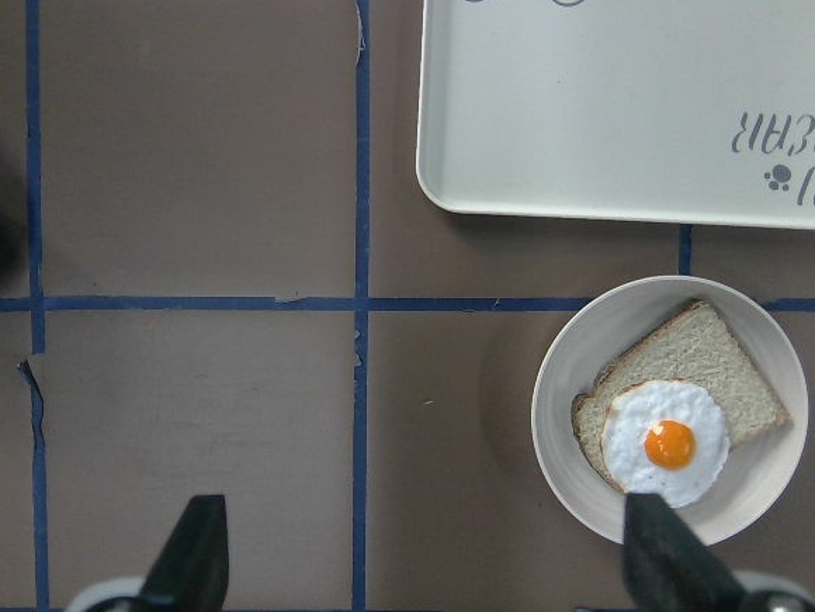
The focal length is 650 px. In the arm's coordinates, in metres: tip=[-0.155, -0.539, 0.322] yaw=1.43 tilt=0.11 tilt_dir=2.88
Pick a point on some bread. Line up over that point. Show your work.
Bread: at (692, 348)
Spot straight below the gripper: (384, 353)
Offset right in the picture ~ 0.219 m
Offset up in the picture ~ 0.002 m
Picture right, in the arm's axes = (cos(yaw), sin(yaw)) = (cos(1.43), sin(1.43)) = (0.140, 0.990)
Picture up, in the arm's axes = (-sin(yaw), cos(yaw)) = (-0.990, 0.140)
Move = offset right * picture right + offset up * picture up = 0.219 * (0.140, 0.990) + 0.002 * (-0.990, 0.140) = (0.029, 0.217) m
New position = tip + move = (-0.155, -0.539) + (0.029, 0.217) = (-0.126, -0.322) m
Distance to move = sqrt(0.029**2 + 0.217**2) = 0.219 m
Lined up before the move (within 0.02 m)? 0.219 >= 0.02, so no
